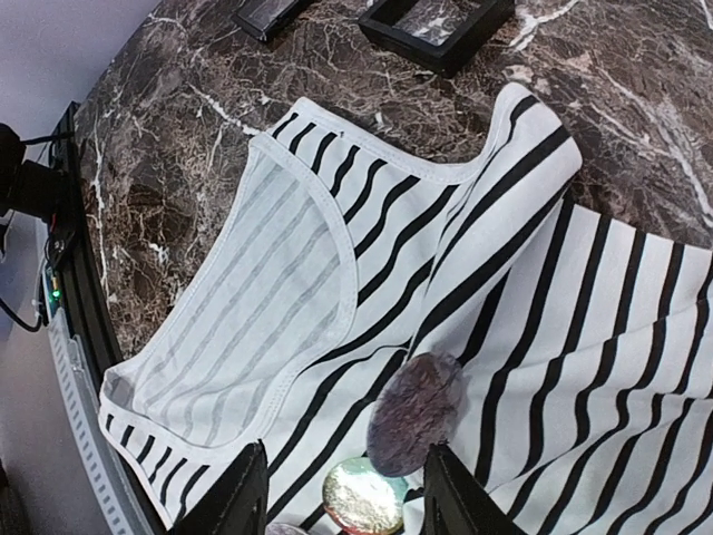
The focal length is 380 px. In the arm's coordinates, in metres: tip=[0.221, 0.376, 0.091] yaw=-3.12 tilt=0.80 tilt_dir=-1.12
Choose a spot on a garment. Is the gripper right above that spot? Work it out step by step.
Garment: at (362, 256)
Spot straight below the gripper: (371, 449)
Offset right in the picture ≈ -0.023 m
Offset up in the picture ≈ 0.081 m
Picture right, in the arm's axes = (cos(yaw), sin(yaw)) = (cos(-3.12), sin(-3.12)) = (-1.000, -0.022)
Picture up, in the arm's axes = (-sin(yaw), cos(yaw)) = (0.022, -1.000)
Move = offset right × picture right + offset up × picture up = -0.023 × (-1.000, -0.022) + 0.081 × (0.022, -1.000) = (0.025, -0.080) m
New position = tip + move = (0.221, 0.376) + (0.025, -0.080) = (0.246, 0.296) m
Length of the move = √(0.025² + (-0.080)²) = 0.084 m
Lined up (within 0.02 m)? 0.084 ≥ 0.02, so no
